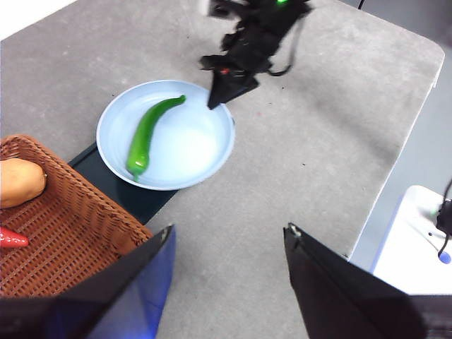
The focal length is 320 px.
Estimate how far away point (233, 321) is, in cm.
41.0
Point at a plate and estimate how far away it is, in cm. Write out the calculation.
Position in the image: (191, 148)
Opposite edges: (96, 135), (234, 135)
Span in pixels = 234 - 96 = 138 px
Actual span ~ 21.7 cm
Depth = focal length * actual span / span in pixels = 320 * 21.7 / 138 = 50.3 cm
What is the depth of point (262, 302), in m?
0.425
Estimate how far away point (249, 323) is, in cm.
41.0
